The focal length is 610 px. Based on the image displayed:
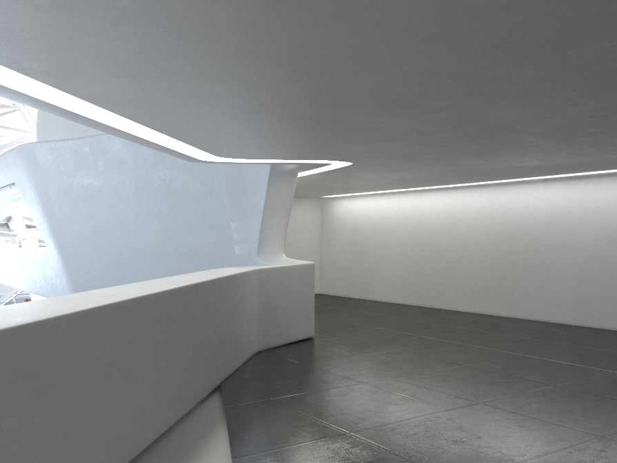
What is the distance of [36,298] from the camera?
1299 inches

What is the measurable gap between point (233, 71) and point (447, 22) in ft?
6.54

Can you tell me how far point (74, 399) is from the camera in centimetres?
514

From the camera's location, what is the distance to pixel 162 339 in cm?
712

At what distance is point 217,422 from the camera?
788 cm

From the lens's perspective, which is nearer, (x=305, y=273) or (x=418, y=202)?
(x=305, y=273)

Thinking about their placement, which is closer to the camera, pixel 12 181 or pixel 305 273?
pixel 305 273

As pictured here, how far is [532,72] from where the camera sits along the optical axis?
6.06 metres

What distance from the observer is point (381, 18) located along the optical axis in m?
4.37

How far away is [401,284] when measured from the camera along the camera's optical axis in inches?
828

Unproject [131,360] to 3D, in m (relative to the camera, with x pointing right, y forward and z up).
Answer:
(-1.84, 6.27, -1.33)

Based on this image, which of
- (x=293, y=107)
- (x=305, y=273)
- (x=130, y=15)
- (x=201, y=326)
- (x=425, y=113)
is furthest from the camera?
(x=305, y=273)

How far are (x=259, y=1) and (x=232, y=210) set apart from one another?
1373cm

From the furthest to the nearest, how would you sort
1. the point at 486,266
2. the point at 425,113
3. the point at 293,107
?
1. the point at 486,266
2. the point at 425,113
3. the point at 293,107

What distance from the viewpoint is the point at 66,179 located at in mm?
21207

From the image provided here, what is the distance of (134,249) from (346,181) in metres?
7.46

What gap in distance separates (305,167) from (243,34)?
9069 millimetres

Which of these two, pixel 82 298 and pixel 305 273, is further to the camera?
pixel 305 273

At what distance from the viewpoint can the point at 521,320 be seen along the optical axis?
1696 cm

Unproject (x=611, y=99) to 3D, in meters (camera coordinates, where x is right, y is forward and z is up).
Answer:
(3.60, 7.33, 1.56)

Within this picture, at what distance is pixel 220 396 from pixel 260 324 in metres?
3.19

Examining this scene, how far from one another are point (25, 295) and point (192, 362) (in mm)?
42745

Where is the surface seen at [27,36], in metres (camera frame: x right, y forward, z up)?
(-2.09, 4.47, 1.45)
